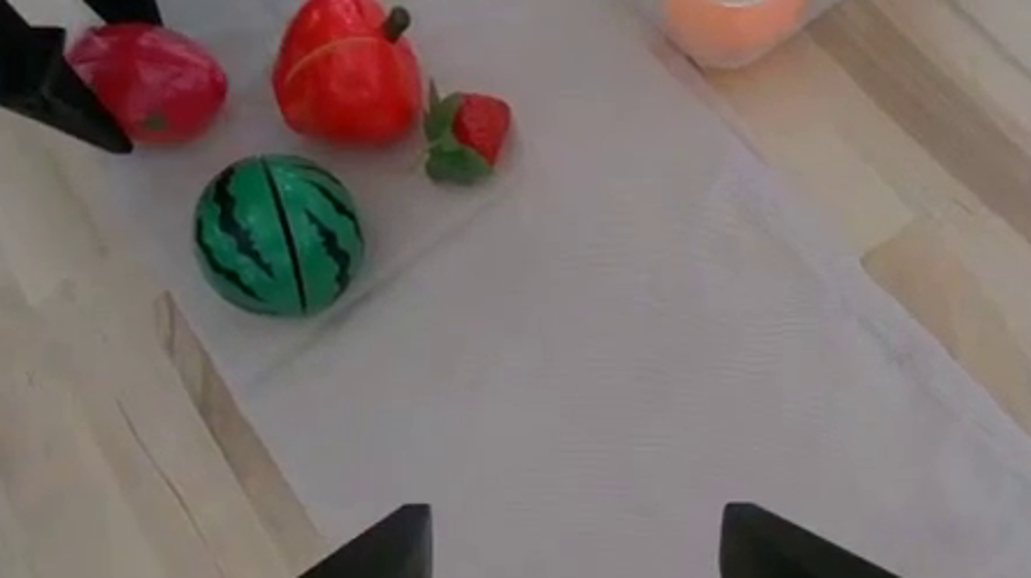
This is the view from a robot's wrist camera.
Prompt: The small strawberry at (x=467, y=119) or the toy watermelon, which is larger in reality? Format: JSON
Response: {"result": "toy watermelon"}

Prompt: As the image shows it, is the toy watermelon left or right of the small strawberry at (x=467, y=119)? Format: JSON
Response: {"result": "left"}

Prompt: Vertically in the frame, which direction is the small strawberry at (x=467, y=119) from the toy watermelon: down or up? Format: JSON
Response: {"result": "up"}

